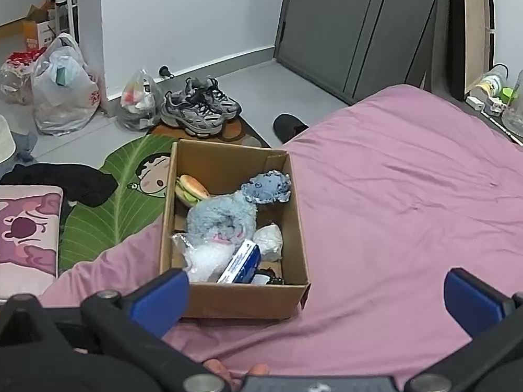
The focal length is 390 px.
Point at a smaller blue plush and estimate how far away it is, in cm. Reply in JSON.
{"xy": [267, 187], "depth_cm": 49.3}
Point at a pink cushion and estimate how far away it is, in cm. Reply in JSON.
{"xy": [11, 242], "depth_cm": 74.6}
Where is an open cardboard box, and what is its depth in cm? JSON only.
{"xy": [239, 292], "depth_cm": 37.9}
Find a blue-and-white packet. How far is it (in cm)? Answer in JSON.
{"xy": [241, 262], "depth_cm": 41.9}
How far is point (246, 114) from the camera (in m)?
1.550
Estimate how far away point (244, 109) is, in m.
1.573
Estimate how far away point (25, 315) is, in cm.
7.0
